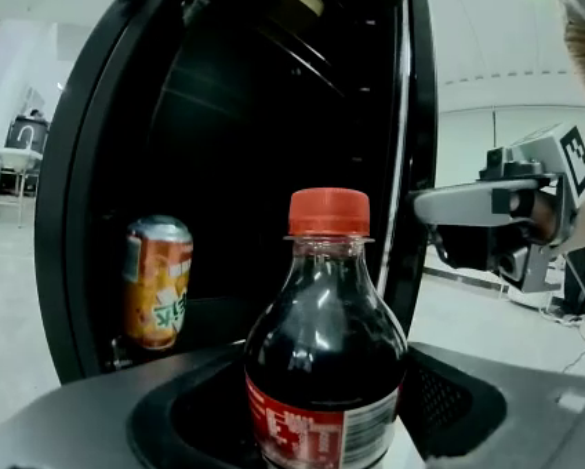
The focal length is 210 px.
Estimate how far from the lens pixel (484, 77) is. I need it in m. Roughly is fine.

About 1.88m.

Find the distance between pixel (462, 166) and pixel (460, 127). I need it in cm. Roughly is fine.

~67cm

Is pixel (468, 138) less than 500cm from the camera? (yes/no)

Yes.

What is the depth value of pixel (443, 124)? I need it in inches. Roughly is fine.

105in from the camera.

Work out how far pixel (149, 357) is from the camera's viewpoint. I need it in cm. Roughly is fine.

Pixel (149, 357) sits about 18cm away.

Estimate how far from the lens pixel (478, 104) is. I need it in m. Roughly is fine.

It's 2.16m away.

